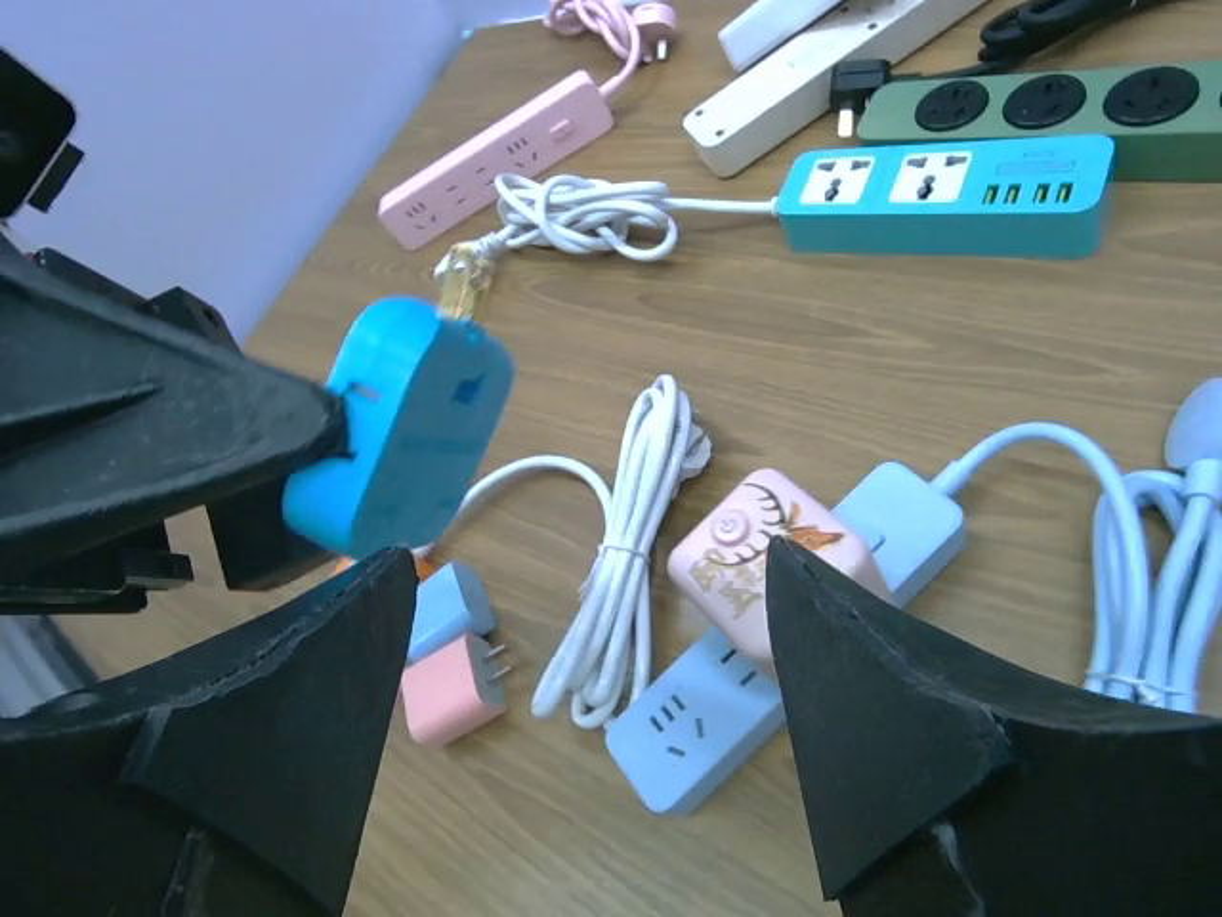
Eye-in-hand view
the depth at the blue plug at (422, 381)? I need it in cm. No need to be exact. 15
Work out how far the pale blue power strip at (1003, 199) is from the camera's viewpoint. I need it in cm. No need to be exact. 36
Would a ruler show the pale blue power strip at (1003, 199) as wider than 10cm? no
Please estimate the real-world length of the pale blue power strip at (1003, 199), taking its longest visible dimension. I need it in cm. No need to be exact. 16
